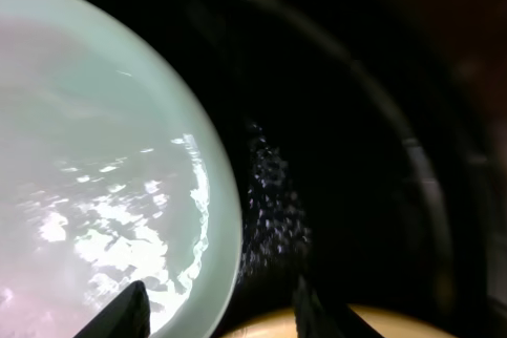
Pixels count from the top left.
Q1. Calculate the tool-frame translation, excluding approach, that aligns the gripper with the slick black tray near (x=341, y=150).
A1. 2.2 inches right, 0.8 inches up

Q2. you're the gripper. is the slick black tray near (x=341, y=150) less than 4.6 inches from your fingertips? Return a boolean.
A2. true

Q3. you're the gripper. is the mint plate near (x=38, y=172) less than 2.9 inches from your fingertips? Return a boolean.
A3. false

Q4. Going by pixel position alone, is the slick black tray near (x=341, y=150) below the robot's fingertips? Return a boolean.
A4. false

